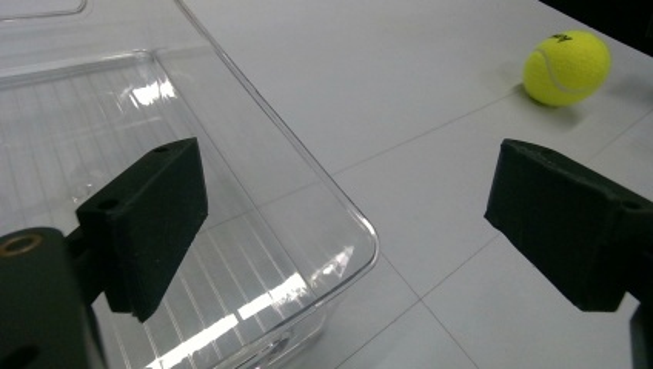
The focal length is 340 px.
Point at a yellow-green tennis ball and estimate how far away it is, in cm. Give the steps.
Pixel: (567, 62)
Opposite edges: (566, 31), (566, 103)
Size in the image = 103 - 31 = 72 px
Real size ≈ 6.4 cm
Depth = focal length × real size / size in the image = 340 × 6.4 / 72 = 30.2 cm
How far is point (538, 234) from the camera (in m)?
0.080
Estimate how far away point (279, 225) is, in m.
0.184
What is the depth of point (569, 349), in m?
0.171
